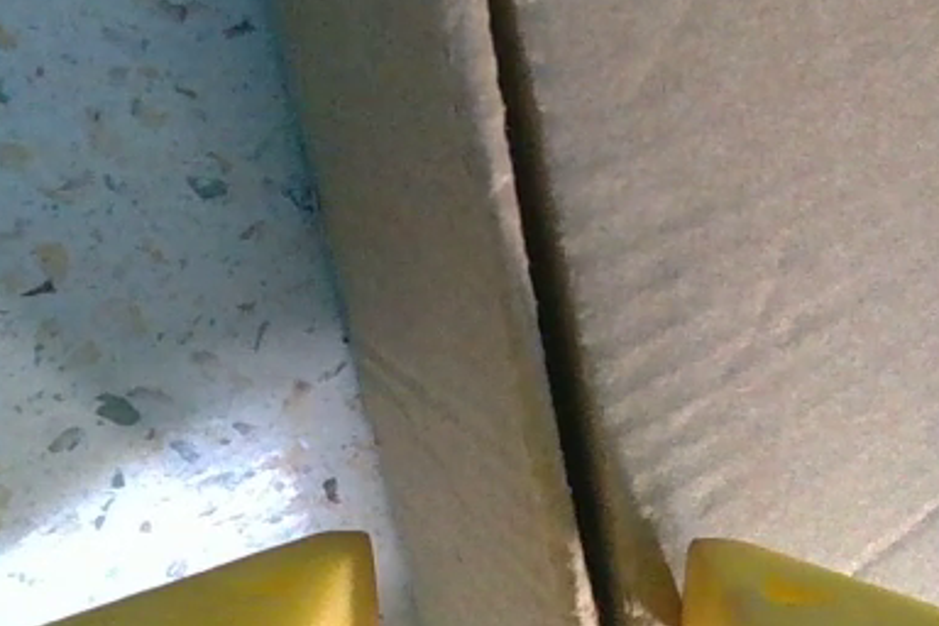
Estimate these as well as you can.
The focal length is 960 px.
Measured sideways from the fingers, the position of the box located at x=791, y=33 is 2.6 centimeters to the right.
The approach-axis offset between the TCP and the box is 2.7 centimeters.
On the wrist cam picture, the box is away from where the fingers aim, vertically, by 4.8 centimeters up.
